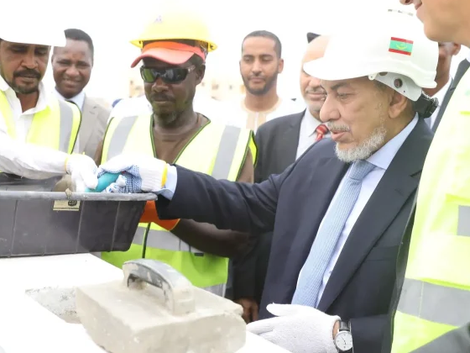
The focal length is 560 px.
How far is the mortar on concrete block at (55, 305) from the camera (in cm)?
116.6
